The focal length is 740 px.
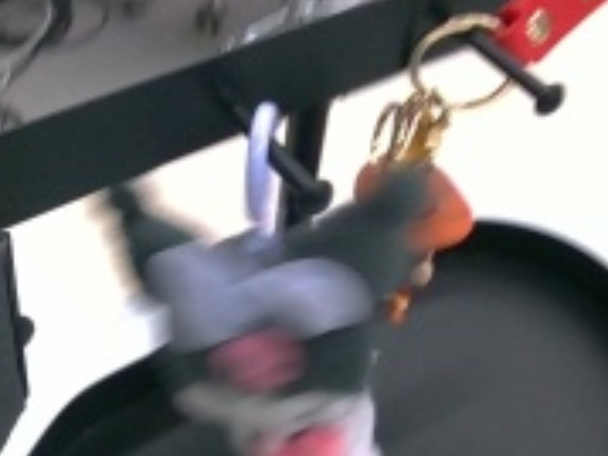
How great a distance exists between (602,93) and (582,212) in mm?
104

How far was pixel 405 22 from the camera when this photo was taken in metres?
0.19

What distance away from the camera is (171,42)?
147.3 cm

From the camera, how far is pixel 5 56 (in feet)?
4.62

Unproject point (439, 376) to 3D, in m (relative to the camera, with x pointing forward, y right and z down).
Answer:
(0.336, 0.061, 0.067)

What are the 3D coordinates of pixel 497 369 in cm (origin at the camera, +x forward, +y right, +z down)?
(33.9, 8.8, 6.4)

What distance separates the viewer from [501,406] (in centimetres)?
32.8

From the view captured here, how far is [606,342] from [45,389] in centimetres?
25.8

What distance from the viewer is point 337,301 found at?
191 mm

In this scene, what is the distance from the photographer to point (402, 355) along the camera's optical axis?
34.1 centimetres

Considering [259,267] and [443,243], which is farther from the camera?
[443,243]

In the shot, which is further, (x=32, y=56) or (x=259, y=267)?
(x=32, y=56)

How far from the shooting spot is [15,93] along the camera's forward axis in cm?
135.4

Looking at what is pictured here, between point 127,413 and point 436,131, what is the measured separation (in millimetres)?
181

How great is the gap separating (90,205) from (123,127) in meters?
0.25

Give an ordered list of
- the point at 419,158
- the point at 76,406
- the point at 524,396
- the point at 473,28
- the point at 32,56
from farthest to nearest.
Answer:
the point at 32,56 > the point at 524,396 > the point at 76,406 > the point at 419,158 > the point at 473,28

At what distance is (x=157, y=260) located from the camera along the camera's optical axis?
7.49 inches

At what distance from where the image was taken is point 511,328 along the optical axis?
1.158ft

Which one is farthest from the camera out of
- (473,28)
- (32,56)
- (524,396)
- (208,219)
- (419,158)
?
(32,56)

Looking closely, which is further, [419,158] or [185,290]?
[419,158]

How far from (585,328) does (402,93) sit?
200 mm

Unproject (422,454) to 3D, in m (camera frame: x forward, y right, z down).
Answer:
(0.312, 0.050, 0.095)

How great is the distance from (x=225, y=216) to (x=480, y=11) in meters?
0.23
